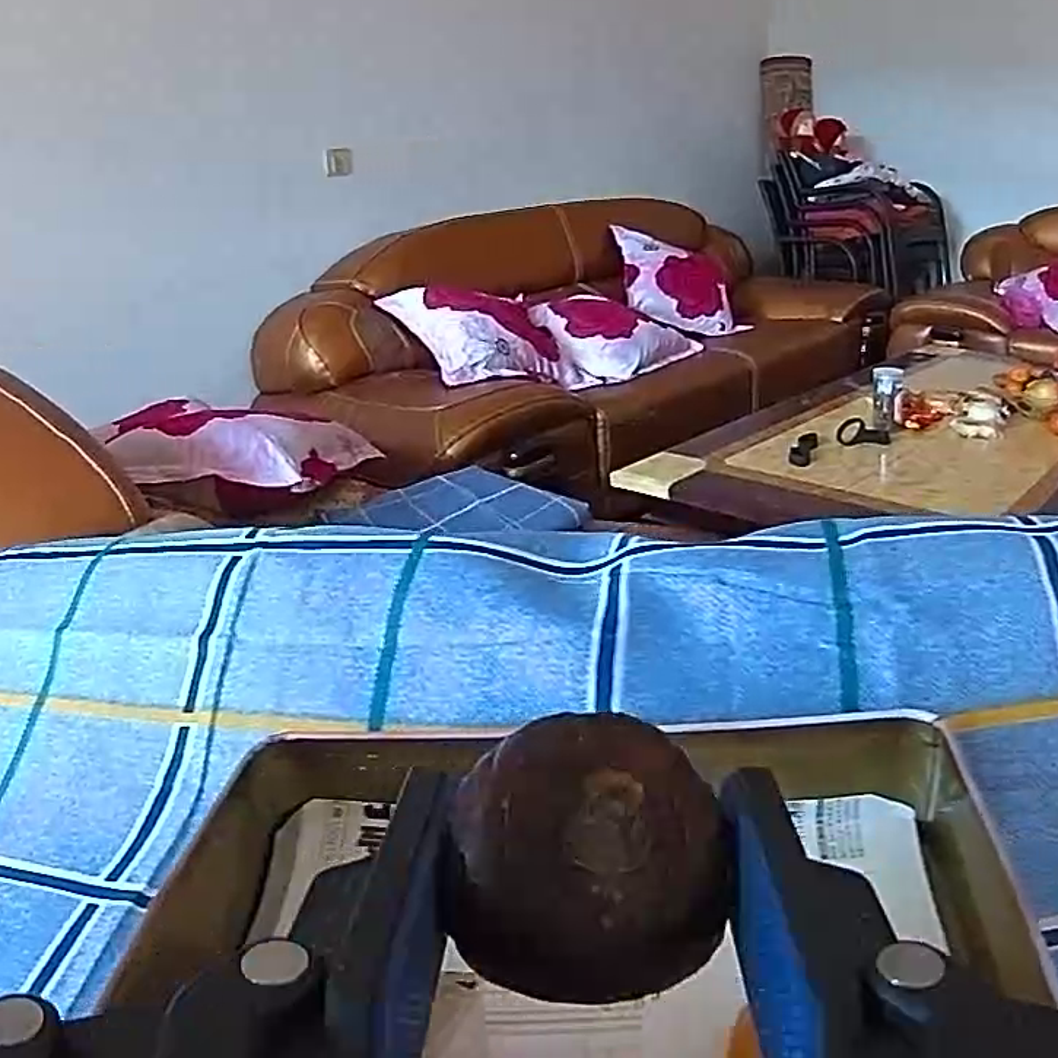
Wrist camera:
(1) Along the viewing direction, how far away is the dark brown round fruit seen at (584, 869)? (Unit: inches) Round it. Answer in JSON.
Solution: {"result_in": 4}
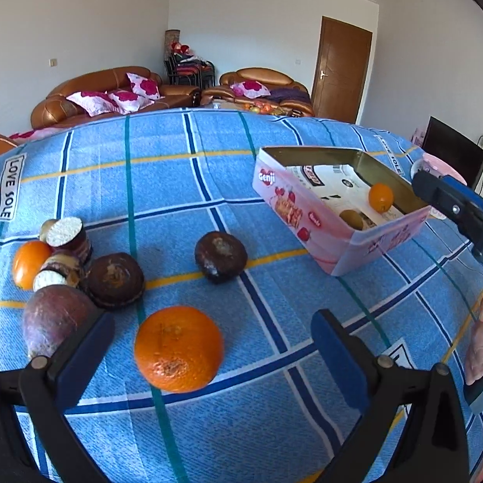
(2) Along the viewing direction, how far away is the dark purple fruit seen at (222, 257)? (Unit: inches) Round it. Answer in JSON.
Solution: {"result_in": 6}
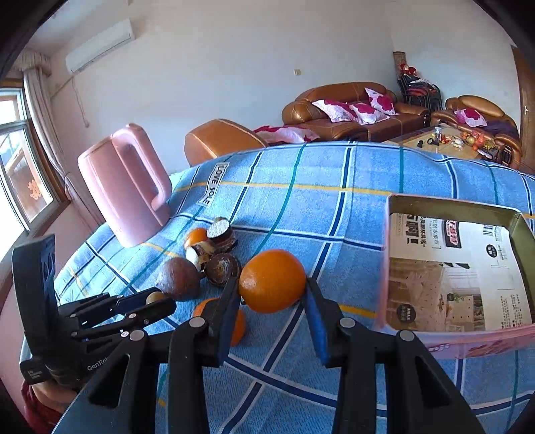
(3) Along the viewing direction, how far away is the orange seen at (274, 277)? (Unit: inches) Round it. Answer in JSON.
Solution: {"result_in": 4}
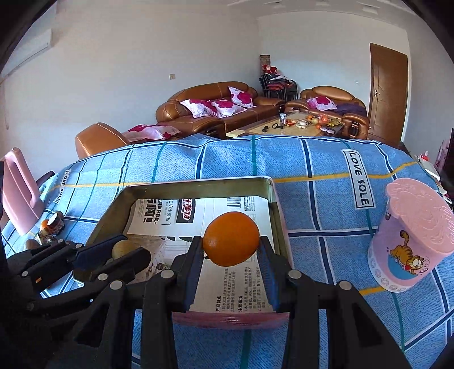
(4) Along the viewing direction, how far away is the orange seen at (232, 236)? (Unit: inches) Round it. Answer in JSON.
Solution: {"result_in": 4}
